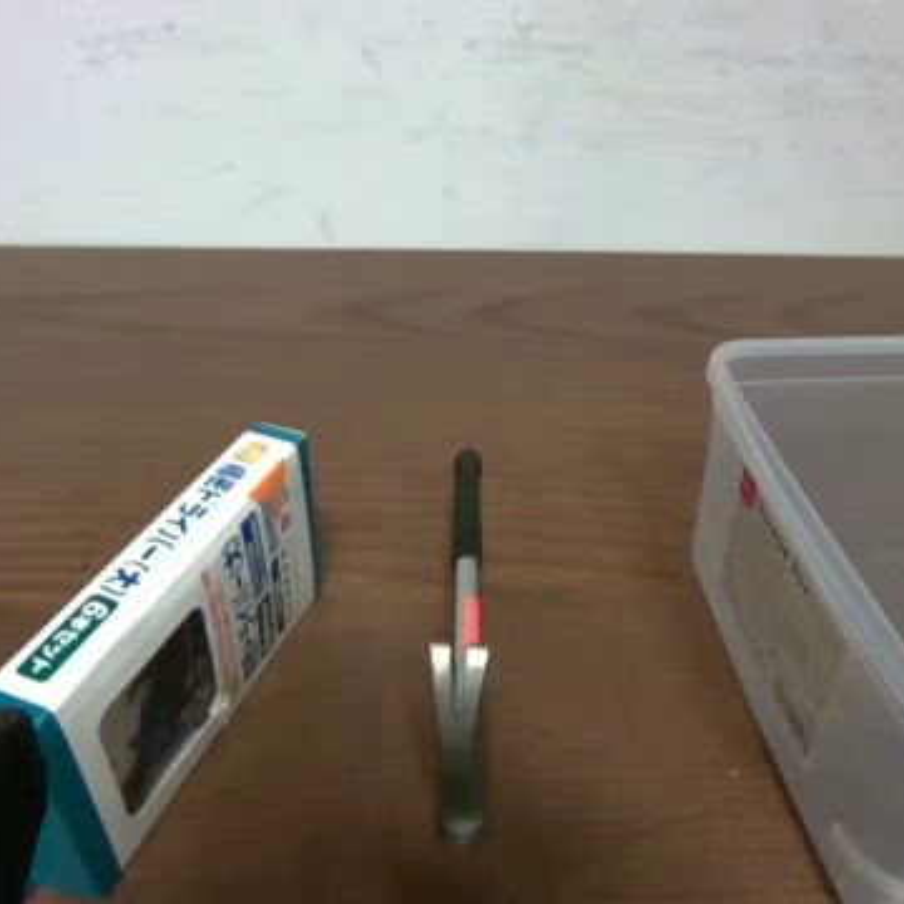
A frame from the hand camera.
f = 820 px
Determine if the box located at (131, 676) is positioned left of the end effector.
Yes
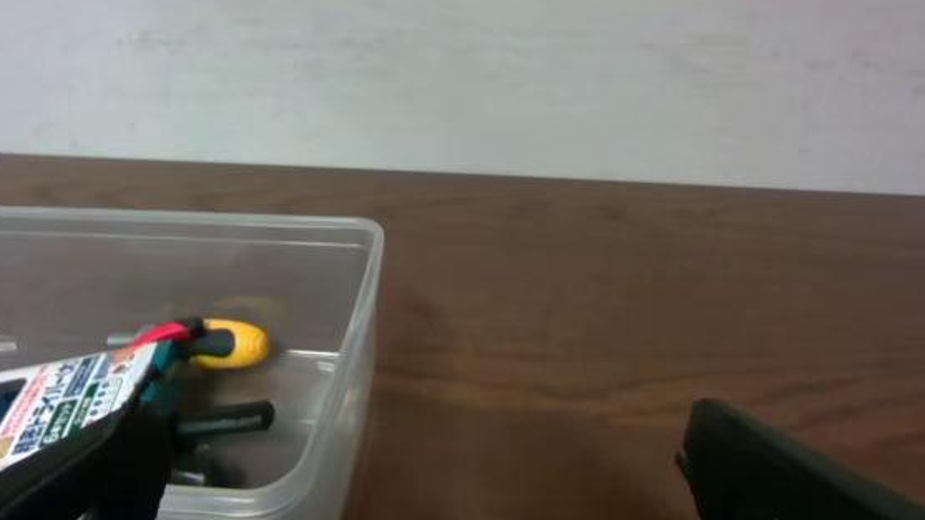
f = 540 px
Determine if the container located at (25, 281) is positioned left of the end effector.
Yes
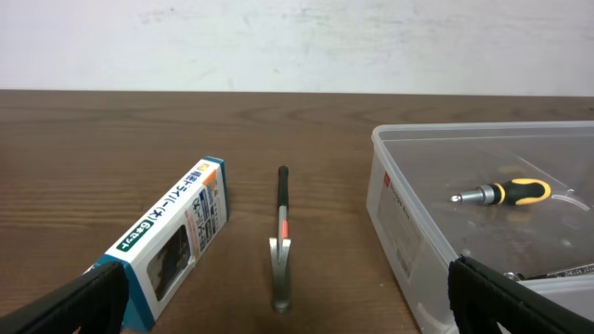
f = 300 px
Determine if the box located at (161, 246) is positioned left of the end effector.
Yes
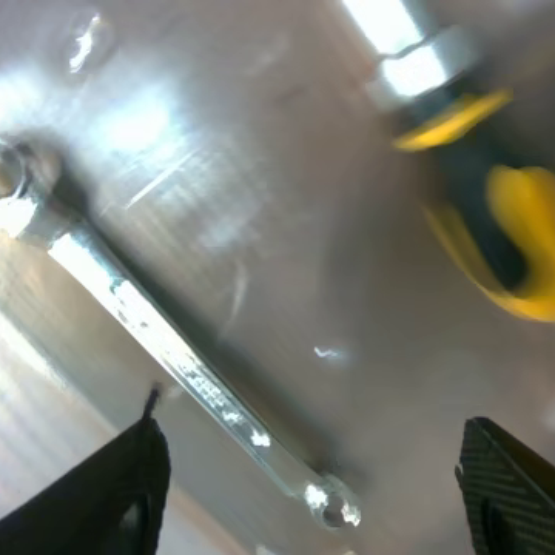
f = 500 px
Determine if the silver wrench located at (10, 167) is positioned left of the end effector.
Yes
